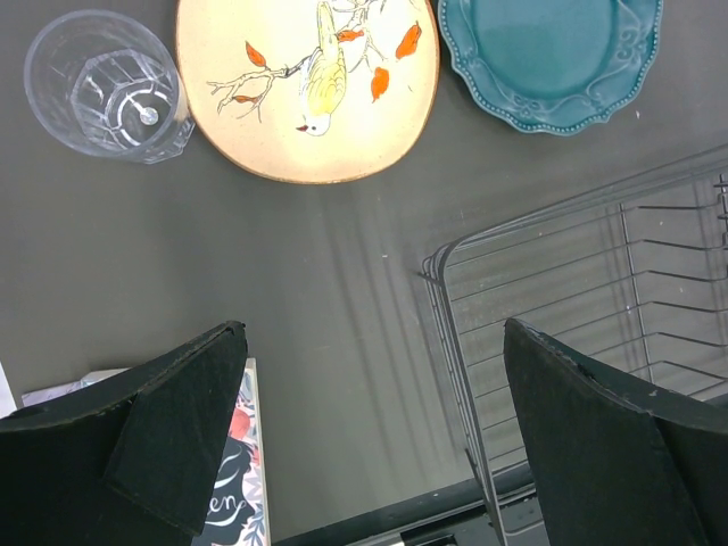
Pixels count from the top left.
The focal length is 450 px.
> The teal scalloped plate located at (549, 65) would fall on which page of a book spread, left or right, if the image is printed mirrored? Format: JSON
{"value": "left"}
> Is the teal scalloped plate located at (549, 65) closer to the image's right edge than to its left edge? Format: JSON
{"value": "yes"}
